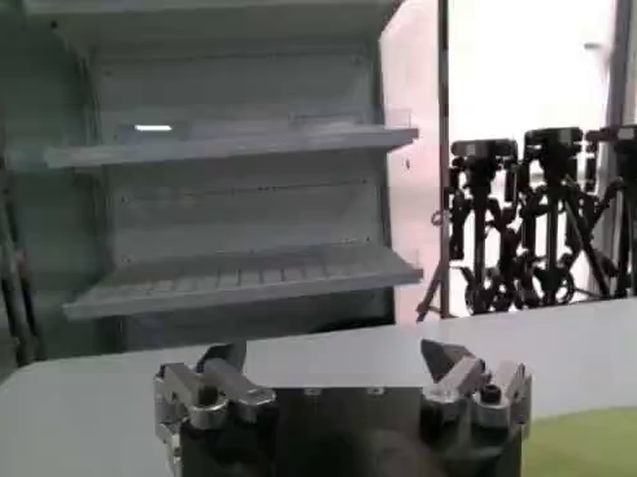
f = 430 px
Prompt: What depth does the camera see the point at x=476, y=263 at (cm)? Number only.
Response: 128.0

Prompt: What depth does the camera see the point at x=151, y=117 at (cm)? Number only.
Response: 134.3

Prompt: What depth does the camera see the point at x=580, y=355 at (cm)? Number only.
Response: 50.7

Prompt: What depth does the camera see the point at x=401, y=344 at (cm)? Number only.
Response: 56.4

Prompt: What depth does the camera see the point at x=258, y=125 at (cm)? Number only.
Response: 139.4

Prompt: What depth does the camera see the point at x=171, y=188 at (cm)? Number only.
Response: 135.9

